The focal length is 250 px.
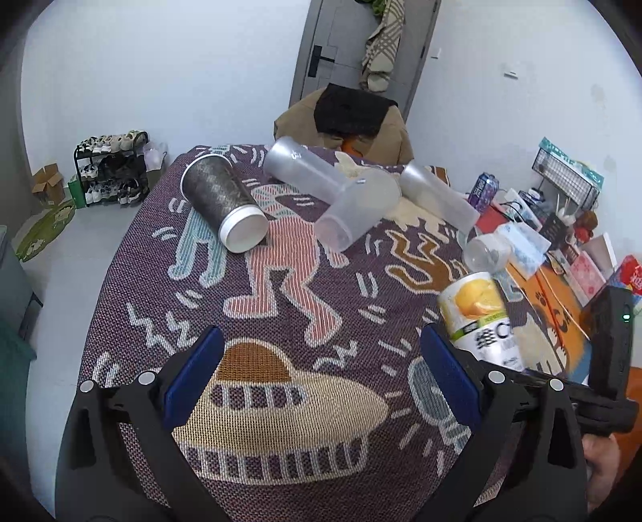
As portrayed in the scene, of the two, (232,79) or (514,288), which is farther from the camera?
(232,79)

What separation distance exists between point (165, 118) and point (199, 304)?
1755mm

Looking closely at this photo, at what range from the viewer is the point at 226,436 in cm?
15.1

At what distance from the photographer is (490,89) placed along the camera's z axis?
836mm

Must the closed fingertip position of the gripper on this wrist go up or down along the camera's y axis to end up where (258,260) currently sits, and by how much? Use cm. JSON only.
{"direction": "up", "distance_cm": 3.1}

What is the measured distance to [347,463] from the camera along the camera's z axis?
0.506ft

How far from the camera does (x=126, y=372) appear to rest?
0.15 m

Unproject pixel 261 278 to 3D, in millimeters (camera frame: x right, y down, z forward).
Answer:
(-70, 24, 281)

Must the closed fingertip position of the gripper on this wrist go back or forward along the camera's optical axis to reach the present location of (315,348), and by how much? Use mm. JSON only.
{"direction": "forward", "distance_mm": 102}

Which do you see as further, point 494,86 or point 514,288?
point 494,86

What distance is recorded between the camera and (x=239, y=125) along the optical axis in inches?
58.50

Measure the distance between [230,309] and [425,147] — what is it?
5.489 feet

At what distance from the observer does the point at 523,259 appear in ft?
1.34

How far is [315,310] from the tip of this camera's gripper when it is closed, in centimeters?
13.3

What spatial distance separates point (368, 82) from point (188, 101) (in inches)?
47.73

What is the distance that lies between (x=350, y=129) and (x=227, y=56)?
1071mm

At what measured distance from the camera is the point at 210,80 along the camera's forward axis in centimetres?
119.2

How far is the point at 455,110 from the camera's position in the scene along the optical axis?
113.1 cm

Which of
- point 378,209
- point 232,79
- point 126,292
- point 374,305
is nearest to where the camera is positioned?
point 126,292

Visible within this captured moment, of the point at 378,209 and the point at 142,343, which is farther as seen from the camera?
the point at 378,209

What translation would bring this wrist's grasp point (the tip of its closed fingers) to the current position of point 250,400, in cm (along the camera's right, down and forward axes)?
(-6.0, 8.8, 5.1)

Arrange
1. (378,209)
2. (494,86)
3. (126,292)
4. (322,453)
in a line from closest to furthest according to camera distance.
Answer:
1. (322,453)
2. (126,292)
3. (378,209)
4. (494,86)

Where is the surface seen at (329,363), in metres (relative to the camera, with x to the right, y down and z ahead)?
(0.008, 0.100, 0.220)

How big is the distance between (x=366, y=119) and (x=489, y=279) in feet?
2.94

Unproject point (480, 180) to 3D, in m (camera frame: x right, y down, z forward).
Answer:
(0.423, -0.202, 0.531)

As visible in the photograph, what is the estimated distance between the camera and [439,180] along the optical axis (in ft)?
1.54

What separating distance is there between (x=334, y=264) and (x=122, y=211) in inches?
71.69
